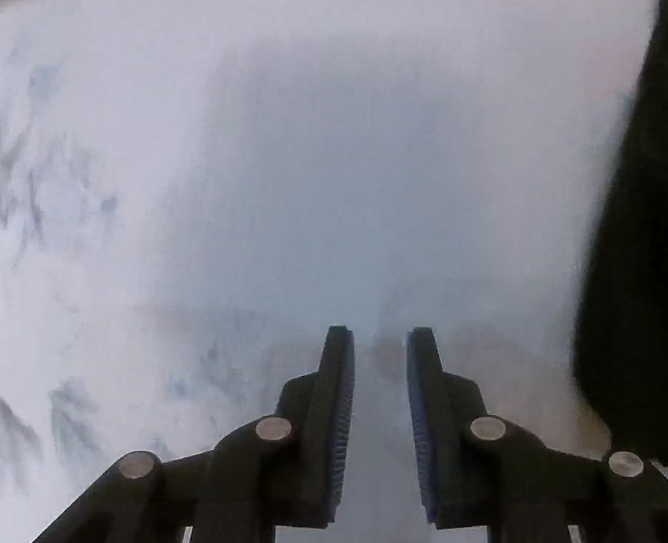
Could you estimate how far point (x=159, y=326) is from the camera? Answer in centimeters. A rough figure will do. 16 cm
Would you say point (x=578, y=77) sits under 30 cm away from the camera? Yes
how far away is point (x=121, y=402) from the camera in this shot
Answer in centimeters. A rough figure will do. 16 cm
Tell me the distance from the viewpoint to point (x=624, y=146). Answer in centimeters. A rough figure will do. 14 cm
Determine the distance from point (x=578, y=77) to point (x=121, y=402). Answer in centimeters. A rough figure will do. 22 cm
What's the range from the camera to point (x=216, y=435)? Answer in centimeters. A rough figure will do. 15 cm
